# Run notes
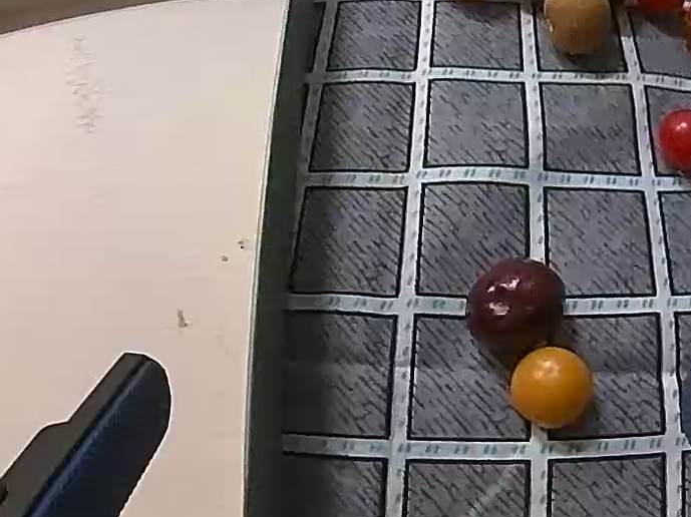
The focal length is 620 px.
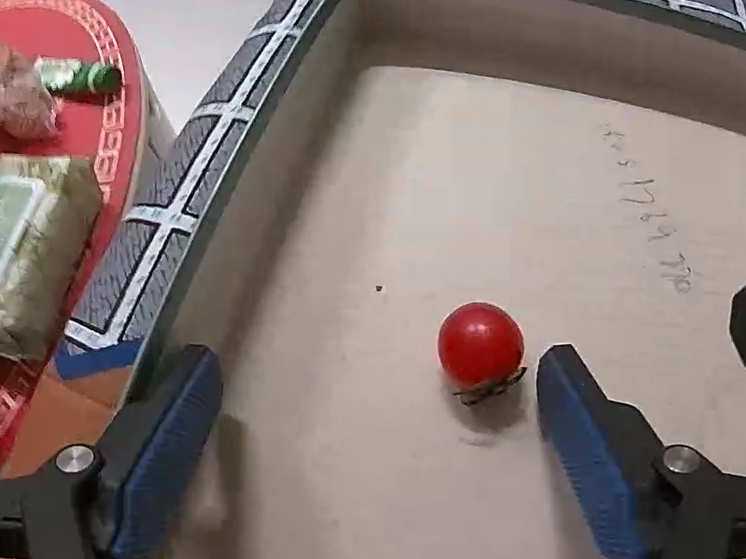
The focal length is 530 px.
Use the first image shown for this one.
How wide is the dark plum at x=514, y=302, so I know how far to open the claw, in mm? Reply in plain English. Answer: Roughly 27 mm.
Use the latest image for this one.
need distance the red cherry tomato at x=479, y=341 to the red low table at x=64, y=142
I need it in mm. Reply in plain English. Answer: Best guess: 464 mm.
